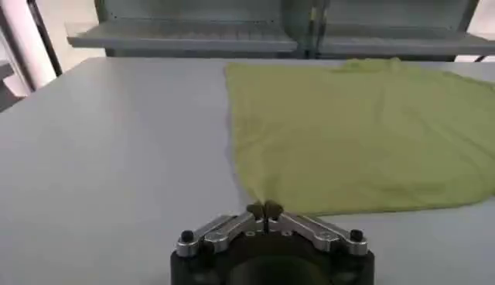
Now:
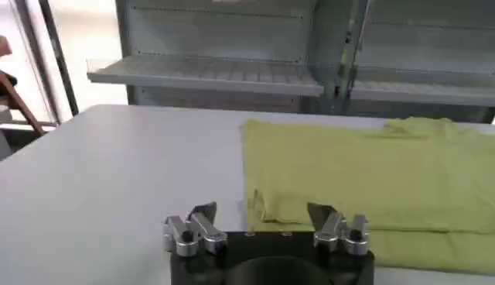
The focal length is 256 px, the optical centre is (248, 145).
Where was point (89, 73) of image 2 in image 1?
[69, 38]
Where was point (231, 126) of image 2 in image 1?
[215, 68]
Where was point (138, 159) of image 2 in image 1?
[141, 92]
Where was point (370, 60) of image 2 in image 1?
[340, 17]
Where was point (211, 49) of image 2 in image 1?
[187, 12]
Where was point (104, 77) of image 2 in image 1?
[84, 40]
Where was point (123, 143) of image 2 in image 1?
[125, 82]
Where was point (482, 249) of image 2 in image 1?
[397, 129]
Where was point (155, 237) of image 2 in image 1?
[168, 133]
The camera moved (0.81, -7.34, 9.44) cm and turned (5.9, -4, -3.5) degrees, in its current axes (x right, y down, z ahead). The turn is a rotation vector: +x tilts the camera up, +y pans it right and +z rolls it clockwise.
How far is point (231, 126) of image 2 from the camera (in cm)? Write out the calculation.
Same point in image 1: (215, 68)
Lens distortion: small
Without the rotation = (215, 68) rotated by (-5.9, 4, 3.5) degrees = (237, 95)
Parallax in y = 95 - 126 = -31 px
Pixels from centre = 95 - 145 = -50 px
Depth = (focal length * move down - pixels from centre * move ahead) / parallax = (256 * (-7.34) - (-50) * 9.44) / (-31) = (-1879.04 - (-472)) / (-31) = -1407.04 / (-31) = 45.4 cm
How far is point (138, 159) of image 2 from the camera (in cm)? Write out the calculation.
Same point in image 1: (141, 92)
Lens distortion: small
Without the rotation = (141, 92) rotated by (-5.9, 4, 3.5) degrees = (165, 114)
Parallax in y = 114 - 159 = -45 px
Pixels from centre = 114 - 145 = -31 px
Depth = (focal length * move down - pixels from centre * move ahead) / parallax = (256 * (-7.34) - (-31) * 9.44) / (-45) = (-1879.04 - (-292.64)) / (-45) = -1586.4 / (-45) = 35.3 cm
